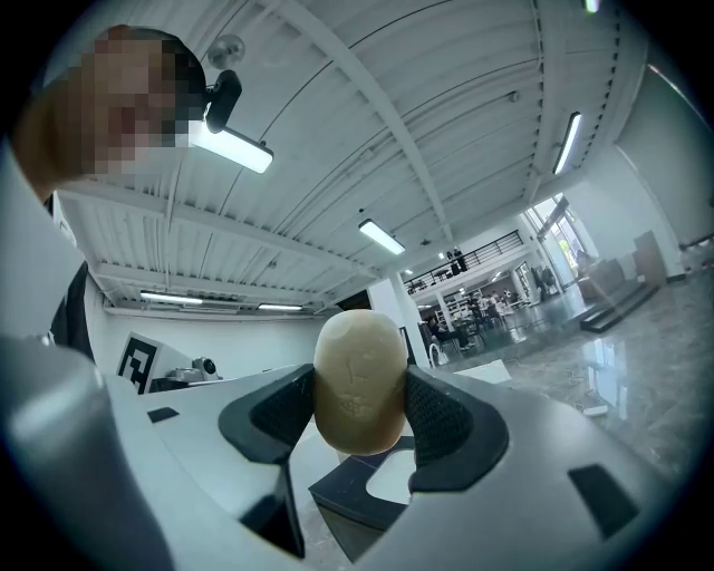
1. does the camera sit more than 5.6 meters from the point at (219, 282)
no
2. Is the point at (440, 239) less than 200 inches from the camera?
yes
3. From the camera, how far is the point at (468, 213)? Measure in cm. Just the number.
270
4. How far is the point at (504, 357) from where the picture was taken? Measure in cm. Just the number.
250
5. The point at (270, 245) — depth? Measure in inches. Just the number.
83
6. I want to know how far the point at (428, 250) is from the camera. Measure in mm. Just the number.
3596
